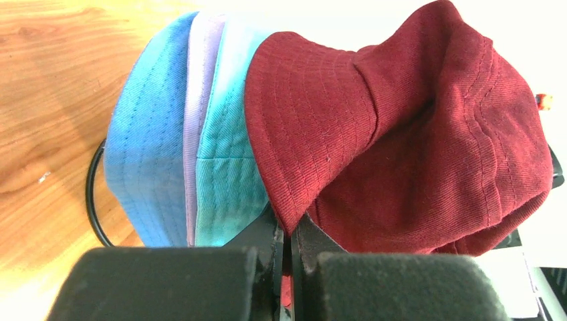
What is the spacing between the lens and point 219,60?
0.372 feet

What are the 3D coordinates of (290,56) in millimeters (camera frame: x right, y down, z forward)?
(1, -47, 127)

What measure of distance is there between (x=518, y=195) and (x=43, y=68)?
29.3 cm

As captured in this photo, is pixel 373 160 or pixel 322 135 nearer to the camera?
pixel 322 135

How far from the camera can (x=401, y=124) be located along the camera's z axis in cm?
12.7

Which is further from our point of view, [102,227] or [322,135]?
[102,227]

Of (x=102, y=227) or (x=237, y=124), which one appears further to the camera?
(x=102, y=227)

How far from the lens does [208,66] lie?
0.12 metres

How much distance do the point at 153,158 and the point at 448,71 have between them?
0.416 feet

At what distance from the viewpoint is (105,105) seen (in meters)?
0.25

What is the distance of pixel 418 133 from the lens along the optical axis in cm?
12.7

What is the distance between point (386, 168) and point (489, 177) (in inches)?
1.52

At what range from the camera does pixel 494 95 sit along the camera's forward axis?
0.395 feet

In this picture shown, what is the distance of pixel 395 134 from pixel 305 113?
46 mm

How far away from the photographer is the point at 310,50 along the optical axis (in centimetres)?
13.4

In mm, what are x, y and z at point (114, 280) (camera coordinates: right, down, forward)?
(-19, 13, 32)

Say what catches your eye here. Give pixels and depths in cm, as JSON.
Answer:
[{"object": "blue hat", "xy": [144, 153], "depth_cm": 11.8}, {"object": "dark red hat", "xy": [401, 148], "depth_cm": 12.9}]

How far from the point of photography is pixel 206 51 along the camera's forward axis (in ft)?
0.38
